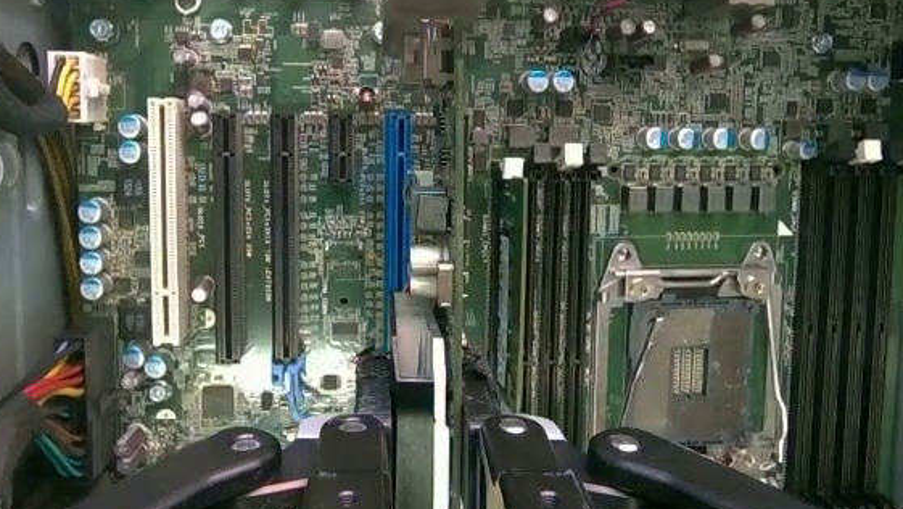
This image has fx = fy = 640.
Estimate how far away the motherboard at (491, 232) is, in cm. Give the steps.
Real size ≈ 27.2 cm
Opposite edges: (83, 227), (804, 236)
Size in pixels = √((804 - 83)² + (236 - 227)²) = 721 px
Depth = focal length × real size / size in pixels = 640 × 27.2 / 721 = 24.1 cm
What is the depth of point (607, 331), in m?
0.243
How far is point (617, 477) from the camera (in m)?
0.094
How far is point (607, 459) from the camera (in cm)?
9.5
